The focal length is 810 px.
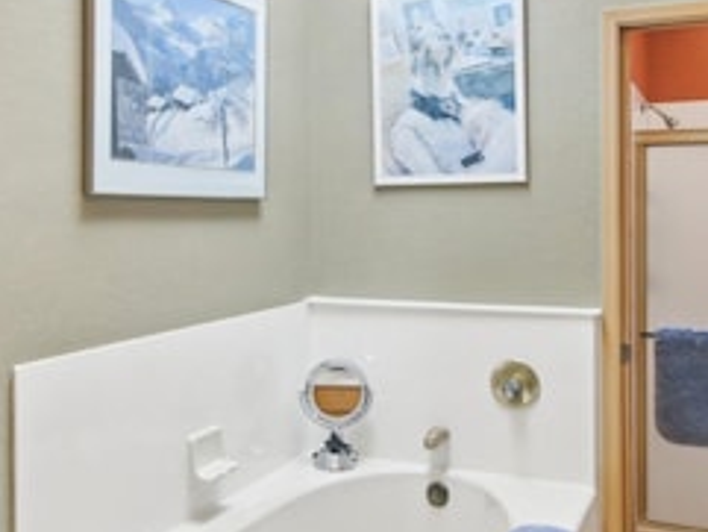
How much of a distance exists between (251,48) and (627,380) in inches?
66.9

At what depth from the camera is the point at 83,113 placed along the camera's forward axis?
77.7 inches

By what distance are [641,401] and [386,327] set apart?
156 centimetres

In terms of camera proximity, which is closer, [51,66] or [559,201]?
[51,66]

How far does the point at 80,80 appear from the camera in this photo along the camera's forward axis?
6.44 ft

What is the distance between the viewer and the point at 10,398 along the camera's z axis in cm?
180

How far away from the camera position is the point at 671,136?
3827mm

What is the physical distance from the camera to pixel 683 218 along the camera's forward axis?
3.86 meters

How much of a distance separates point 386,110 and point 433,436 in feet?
3.84

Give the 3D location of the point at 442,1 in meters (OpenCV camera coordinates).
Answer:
(0.31, -0.95, 2.85)

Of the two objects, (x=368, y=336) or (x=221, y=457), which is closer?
(x=221, y=457)

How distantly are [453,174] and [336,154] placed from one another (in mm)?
468

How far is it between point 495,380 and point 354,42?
1.34 meters

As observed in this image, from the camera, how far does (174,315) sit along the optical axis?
7.72 feet

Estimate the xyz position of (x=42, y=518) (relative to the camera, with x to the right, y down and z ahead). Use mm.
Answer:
(-719, 573, 1886)

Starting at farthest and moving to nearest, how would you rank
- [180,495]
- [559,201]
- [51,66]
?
[559,201], [180,495], [51,66]

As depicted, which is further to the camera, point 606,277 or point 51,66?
point 606,277

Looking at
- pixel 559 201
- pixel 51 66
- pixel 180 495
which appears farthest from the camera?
pixel 559 201

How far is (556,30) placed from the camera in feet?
8.99

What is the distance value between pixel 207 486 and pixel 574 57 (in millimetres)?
1816

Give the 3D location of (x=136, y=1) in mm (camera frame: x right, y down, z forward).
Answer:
(-585, -712, 2105)

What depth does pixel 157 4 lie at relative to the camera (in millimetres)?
2182

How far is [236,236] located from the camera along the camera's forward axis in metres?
2.65
